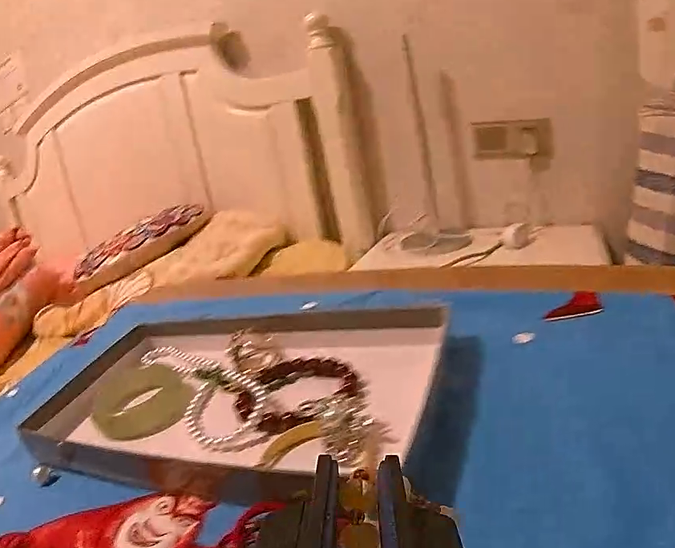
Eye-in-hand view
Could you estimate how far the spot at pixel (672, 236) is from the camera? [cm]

The spot at pixel (672, 236) sits about 64.5 centimetres away.

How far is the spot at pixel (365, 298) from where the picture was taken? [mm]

I'd say 445 millimetres.

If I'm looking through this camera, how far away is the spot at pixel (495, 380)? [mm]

Looks like 299 millimetres.

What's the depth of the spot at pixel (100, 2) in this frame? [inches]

Approximately 50.8 inches.

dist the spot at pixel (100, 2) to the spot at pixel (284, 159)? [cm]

~88.0 centimetres

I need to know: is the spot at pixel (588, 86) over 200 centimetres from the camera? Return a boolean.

false

